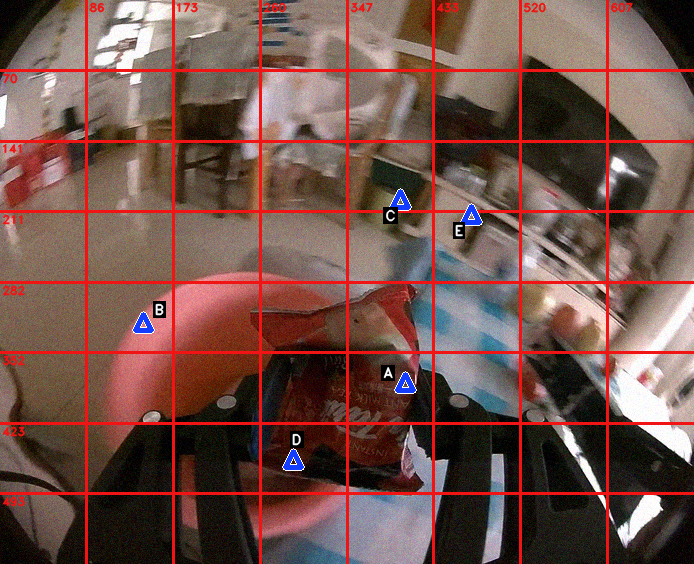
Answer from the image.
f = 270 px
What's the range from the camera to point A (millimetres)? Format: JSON {"estimate_mm": 86}
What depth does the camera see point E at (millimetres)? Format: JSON {"estimate_mm": 1257}
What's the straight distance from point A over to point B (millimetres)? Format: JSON {"estimate_mm": 200}
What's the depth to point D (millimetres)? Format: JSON {"estimate_mm": 80}
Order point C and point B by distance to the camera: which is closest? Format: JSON {"estimate": "point B"}
